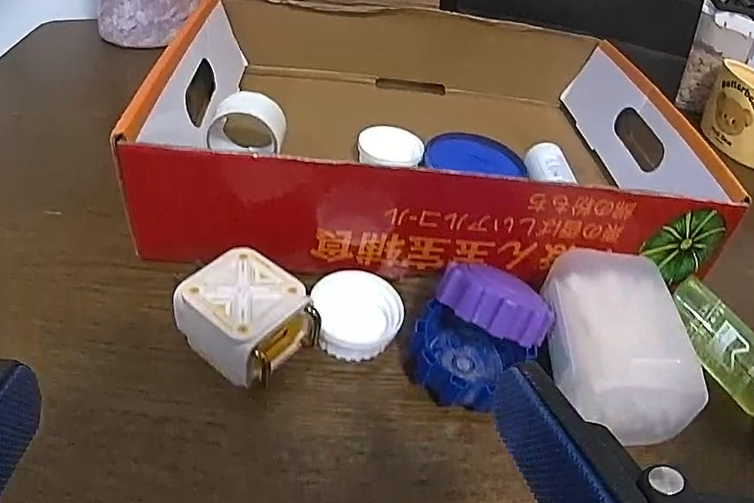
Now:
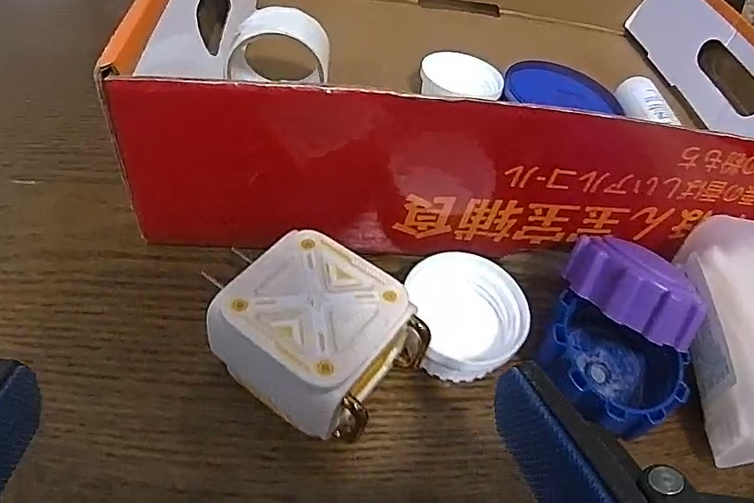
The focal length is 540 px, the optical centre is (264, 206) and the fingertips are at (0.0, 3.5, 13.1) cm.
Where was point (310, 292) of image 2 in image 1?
[239, 285]
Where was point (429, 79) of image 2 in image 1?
[362, 148]
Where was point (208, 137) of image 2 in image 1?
[185, 184]
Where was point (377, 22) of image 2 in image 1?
[332, 101]
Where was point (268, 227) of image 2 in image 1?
[222, 249]
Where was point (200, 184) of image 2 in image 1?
[179, 217]
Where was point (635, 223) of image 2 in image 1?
[503, 255]
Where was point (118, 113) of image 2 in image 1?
[125, 169]
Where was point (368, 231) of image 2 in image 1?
[296, 256]
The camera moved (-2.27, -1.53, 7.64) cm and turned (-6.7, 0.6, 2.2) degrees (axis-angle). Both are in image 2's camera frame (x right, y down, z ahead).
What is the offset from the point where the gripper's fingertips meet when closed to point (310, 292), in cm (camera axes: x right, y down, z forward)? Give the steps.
Same point in image 1: (239, 285)
Lens distortion: small
Without the rotation = (239, 285) rotated by (6.7, -0.6, -2.2) degrees = (235, 222)
Parallax in x = 235 - 310 = -75 px
Pixels from centre = 235 - 264 = -29 px
Depth = (focal length * move right - pixels from centre * move ahead) / parallax = (540 * (-2.27) - (-29) * 7.64) / (-75) = (-1225.8 - (-221.56)) / (-75) = -1004.24 / (-75) = 13.4 cm
Right of the camera = (x - centre x) * depth / focal length = (310 - 264) * 13.4 / 540 = 1.1 cm
Down from the camera = (y - centre y) * depth / focal length = (292 - 206) * 13.4 / 540 = 2.1 cm
Offset = (right, down, depth) - fingertips = (1.1, 2.1, 13.4) - (0.0, 3.5, 13.1) = (1.1, -1.4, 0.3) cm
Between the fingers? maybe
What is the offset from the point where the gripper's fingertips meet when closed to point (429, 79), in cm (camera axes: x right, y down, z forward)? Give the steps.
Same point in image 1: (362, 148)
Lens distortion: too large to triangulate
Estimated depth ~ 23.4 cm
Right of the camera ~ 7.5 cm
Down from the camera ~ -5.8 cm
Offset = (right, down, depth) - fingertips = (7.5, -5.8, 23.4) - (0.0, 3.5, 13.1) = (7.5, -9.3, 10.3) cm
Between the fingers? no
